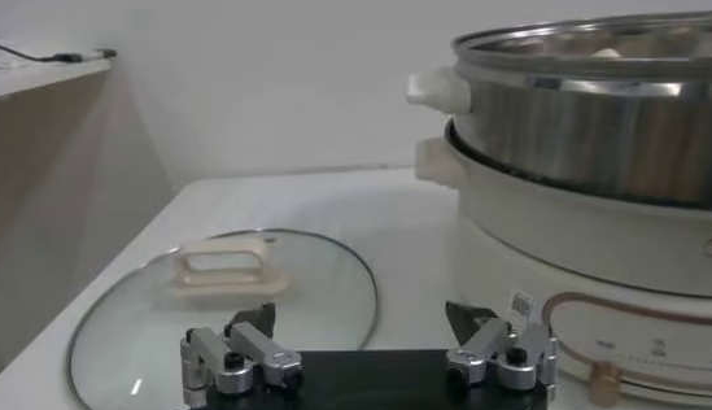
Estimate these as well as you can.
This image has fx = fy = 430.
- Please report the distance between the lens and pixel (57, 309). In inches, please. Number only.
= 34.1
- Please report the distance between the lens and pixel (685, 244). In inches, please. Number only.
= 9.1
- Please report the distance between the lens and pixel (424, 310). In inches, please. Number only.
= 15.3
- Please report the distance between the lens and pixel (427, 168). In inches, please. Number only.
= 13.6
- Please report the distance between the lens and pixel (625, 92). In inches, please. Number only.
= 8.5
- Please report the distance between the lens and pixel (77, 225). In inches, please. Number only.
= 30.7
